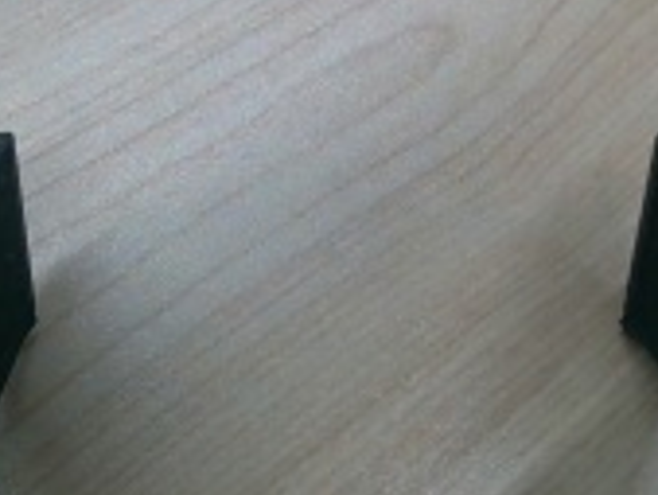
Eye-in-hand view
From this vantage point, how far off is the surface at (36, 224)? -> around 10.5 cm
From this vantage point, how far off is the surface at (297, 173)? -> around 11.0 cm
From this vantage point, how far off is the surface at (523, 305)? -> around 10.5 cm
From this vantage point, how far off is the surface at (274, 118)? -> around 11.3 cm
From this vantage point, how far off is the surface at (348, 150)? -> around 11.2 cm
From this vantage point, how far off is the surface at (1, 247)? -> around 8.4 cm
